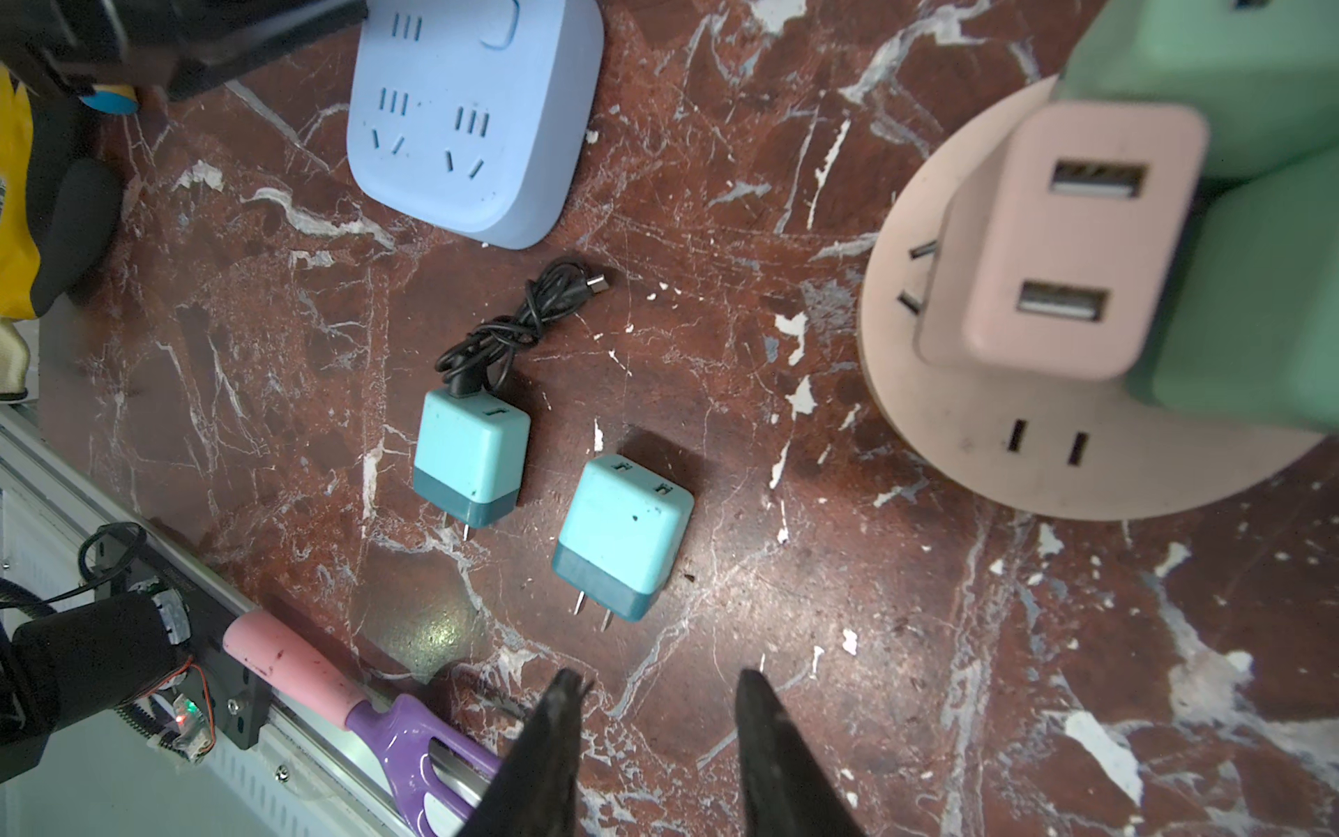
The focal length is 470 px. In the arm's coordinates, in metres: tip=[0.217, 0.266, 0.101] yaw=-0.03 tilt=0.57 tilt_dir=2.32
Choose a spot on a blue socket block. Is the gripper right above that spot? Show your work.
Blue socket block: at (625, 524)
Where the gripper would land: (746, 546)
Gap right in the picture ≈ -0.036 m
Gap up in the picture ≈ 0.011 m
Picture right, in the arm's axes = (cos(yaw), sin(yaw)) = (cos(-0.03), sin(-0.03)) = (1.000, -0.030)
Picture up, in the arm's axes = (-sin(yaw), cos(yaw)) = (0.030, 1.000)
Move = gap right × picture right + gap up × picture up = -0.036 × (1.000, -0.030) + 0.011 × (0.030, 1.000) = (-0.036, 0.012) m
New position = tip + move = (0.217, 0.266) + (-0.036, 0.012) = (0.181, 0.278) m
Distance to move = √((-0.036)² + 0.012²) = 0.038 m
Lined up (within 0.02 m)? 0.038 ≥ 0.02, so no
